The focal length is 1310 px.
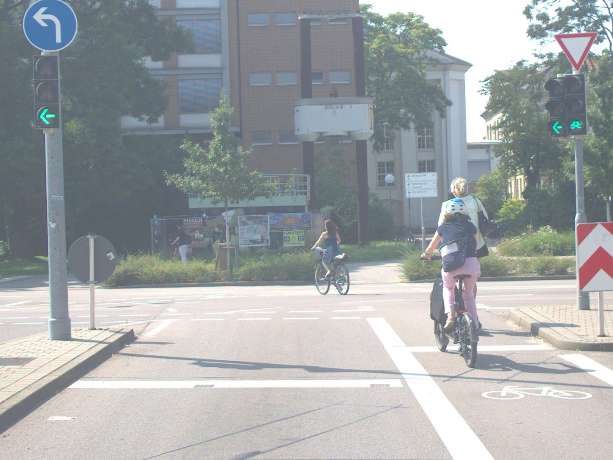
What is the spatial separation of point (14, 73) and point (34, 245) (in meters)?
9.14

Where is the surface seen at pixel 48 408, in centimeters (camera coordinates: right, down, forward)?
(-198, 136, 1012)

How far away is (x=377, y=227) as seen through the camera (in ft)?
194

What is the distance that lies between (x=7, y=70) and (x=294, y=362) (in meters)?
44.0

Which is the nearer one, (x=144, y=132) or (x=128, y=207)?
(x=128, y=207)

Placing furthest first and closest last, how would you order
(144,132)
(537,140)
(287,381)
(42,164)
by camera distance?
1. (537,140)
2. (144,132)
3. (42,164)
4. (287,381)

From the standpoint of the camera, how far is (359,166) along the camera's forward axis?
223 ft

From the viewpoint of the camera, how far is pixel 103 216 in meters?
62.7

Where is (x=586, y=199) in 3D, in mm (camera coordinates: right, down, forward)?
(15454, -1699, 72226)

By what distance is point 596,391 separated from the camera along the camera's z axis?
36.8ft

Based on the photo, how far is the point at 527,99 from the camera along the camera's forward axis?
76.5 metres

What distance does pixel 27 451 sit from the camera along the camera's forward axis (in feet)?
27.6

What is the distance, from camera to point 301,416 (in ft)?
32.2

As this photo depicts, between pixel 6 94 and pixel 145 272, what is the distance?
41.6 ft

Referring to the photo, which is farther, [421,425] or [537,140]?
[537,140]

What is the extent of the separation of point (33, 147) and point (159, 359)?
39535 mm

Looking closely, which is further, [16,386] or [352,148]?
[352,148]

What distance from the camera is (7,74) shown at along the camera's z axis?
5186cm

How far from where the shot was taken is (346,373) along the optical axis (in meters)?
12.5

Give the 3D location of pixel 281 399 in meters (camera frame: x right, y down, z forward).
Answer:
(-0.20, 1.38, 10.78)

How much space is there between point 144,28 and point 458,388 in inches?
1863

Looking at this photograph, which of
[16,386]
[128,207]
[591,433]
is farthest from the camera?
[128,207]

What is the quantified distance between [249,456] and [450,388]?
3.45 meters
